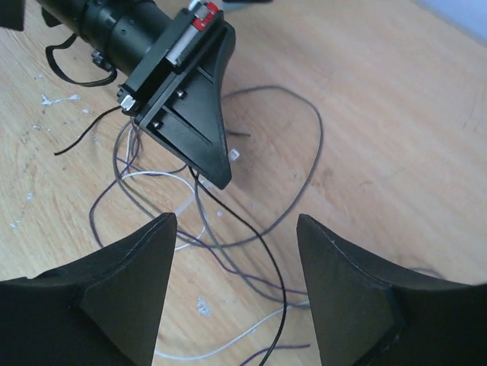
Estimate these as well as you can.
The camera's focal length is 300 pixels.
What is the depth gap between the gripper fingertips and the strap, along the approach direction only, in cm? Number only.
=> 14.4
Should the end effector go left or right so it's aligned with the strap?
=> left
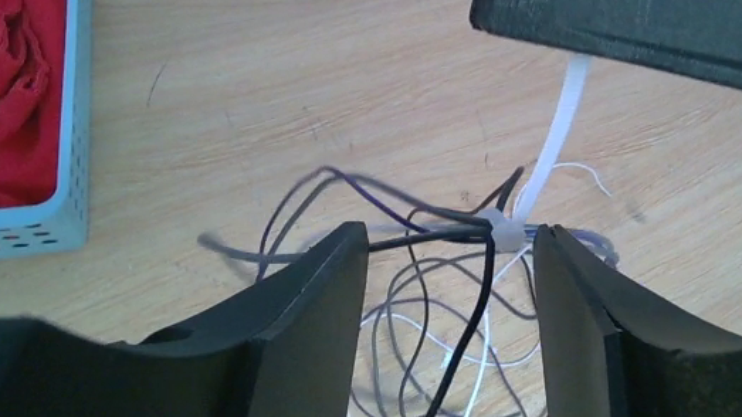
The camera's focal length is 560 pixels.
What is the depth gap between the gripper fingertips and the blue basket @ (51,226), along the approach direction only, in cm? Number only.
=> 9.6
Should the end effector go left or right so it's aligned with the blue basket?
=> left
